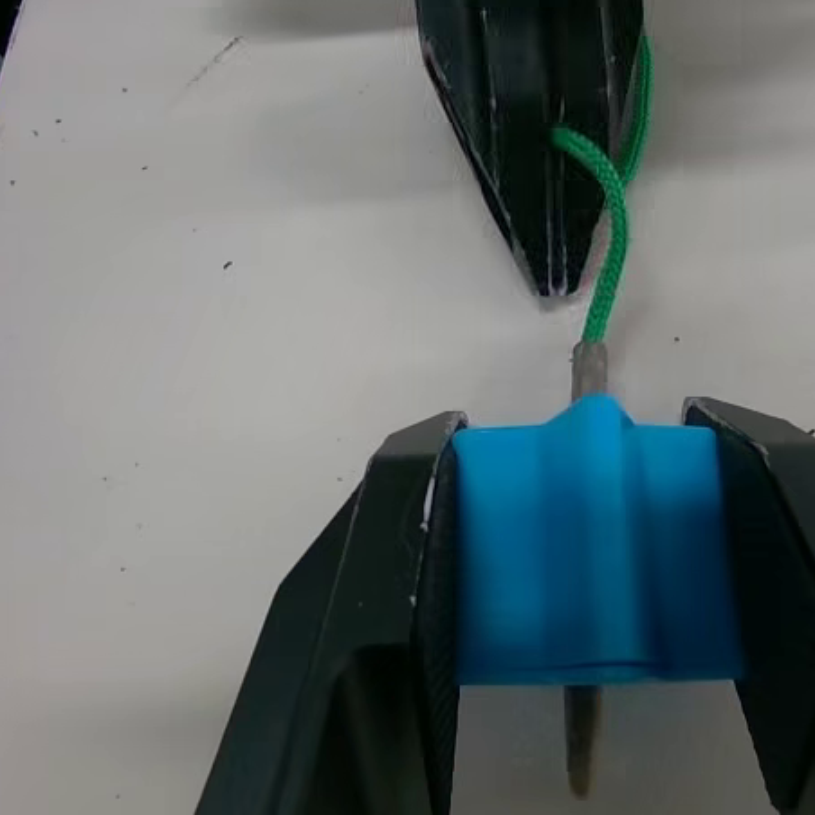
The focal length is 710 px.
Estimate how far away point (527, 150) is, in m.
0.10
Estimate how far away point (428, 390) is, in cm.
10.6
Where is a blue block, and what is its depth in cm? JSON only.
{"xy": [592, 534], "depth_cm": 7.4}
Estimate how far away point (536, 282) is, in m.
0.11
